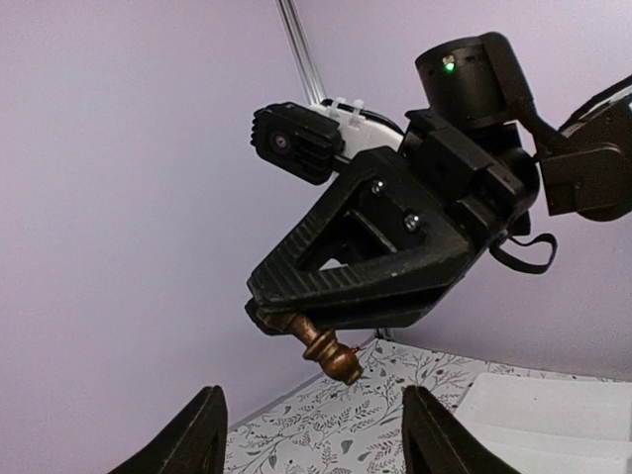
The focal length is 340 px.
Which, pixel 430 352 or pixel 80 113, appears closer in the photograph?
pixel 80 113

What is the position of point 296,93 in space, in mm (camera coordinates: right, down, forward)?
(-43, -323, 714)

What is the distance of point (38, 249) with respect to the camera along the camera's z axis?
410 millimetres

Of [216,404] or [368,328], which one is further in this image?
[368,328]

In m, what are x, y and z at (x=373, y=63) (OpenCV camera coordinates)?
(0.114, -0.338, 0.594)

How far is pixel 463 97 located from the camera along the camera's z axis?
173 mm

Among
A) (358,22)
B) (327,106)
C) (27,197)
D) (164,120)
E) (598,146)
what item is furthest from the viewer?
(358,22)

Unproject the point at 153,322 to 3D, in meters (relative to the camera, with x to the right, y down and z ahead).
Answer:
(-0.277, 0.146, 0.517)

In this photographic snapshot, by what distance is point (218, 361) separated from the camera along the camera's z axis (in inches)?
22.80

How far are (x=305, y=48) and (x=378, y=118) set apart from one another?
2.124 ft

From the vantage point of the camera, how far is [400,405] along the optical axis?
502 millimetres

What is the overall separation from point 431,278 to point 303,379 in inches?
25.16

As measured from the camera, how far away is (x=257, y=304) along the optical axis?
11.8 centimetres

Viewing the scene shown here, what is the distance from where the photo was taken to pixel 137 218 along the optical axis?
1.685 ft

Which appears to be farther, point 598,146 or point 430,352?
point 430,352

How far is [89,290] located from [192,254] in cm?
19.3

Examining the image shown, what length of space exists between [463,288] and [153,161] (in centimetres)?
61.2

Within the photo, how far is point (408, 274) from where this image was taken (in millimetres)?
115

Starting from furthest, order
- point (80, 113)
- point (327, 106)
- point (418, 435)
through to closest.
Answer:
point (80, 113) > point (327, 106) > point (418, 435)

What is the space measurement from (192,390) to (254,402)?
131mm

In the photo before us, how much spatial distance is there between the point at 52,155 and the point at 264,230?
421 millimetres

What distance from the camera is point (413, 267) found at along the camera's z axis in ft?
0.38

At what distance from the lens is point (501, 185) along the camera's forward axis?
0.382 ft
